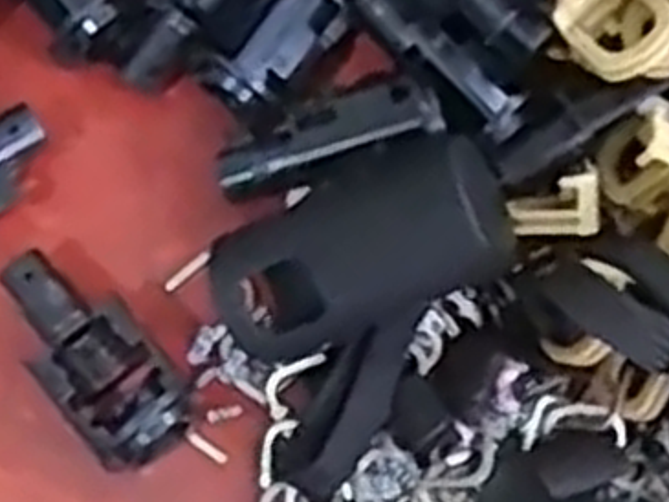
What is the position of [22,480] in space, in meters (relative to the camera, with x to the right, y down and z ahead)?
(-0.072, 0.053, 0.311)

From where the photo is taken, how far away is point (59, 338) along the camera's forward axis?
30.1cm

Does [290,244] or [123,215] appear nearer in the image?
[290,244]

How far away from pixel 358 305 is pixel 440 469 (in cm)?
4.6

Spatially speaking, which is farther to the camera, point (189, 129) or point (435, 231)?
point (189, 129)

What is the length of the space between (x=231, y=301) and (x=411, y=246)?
0.042 metres

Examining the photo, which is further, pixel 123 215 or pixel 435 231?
pixel 123 215

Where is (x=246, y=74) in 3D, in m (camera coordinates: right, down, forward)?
(-0.020, -0.041, 0.310)

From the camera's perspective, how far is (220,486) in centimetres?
30.9

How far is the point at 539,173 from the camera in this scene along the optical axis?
0.311 m

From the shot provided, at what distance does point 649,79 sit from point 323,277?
8.3 centimetres

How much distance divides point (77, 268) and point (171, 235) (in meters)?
0.024

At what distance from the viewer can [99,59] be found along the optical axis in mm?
323

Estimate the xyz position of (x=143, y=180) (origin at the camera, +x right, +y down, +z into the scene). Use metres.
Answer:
(-0.046, -0.017, 0.329)

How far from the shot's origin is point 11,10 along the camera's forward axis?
1.115ft

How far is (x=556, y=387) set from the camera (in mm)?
311

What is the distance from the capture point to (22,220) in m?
0.324

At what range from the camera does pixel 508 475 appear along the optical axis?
29.9cm

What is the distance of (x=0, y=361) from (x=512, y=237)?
0.123 m

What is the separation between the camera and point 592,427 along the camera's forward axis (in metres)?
0.303

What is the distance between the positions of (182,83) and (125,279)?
1.99 inches
